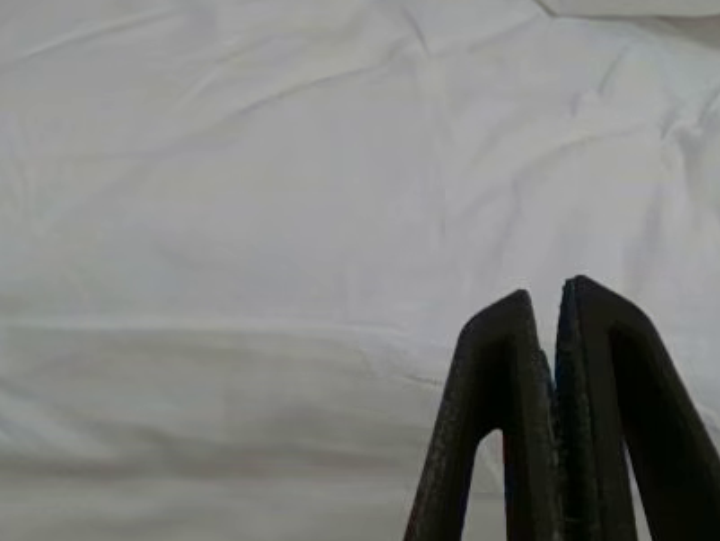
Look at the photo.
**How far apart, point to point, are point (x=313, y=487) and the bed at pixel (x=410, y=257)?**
Roughly 9.0 centimetres.

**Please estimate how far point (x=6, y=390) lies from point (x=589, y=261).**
Roughly 21.4 centimetres.

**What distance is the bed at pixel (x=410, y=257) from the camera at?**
Roughly 42.2 centimetres.

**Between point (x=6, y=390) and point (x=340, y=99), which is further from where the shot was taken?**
Point (x=340, y=99).

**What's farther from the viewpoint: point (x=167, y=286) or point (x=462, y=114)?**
Point (x=462, y=114).

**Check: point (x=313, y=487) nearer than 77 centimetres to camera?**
Yes.

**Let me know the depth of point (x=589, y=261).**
Roughly 42.0 centimetres.

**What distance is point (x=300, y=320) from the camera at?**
Roughly 40.9 centimetres.

